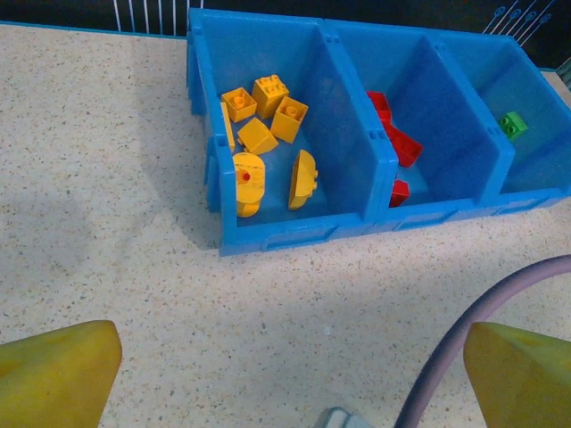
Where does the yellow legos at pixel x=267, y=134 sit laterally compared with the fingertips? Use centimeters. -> Approximately 2.9 cm to the left.
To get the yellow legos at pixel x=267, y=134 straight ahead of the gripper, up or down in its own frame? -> You'd move down.
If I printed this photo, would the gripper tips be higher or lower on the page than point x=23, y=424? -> In the photo, the gripper tips appear higher than point x=23, y=424.
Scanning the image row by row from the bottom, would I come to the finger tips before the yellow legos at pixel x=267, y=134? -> Yep.
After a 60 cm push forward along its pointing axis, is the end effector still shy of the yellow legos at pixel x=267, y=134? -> nope
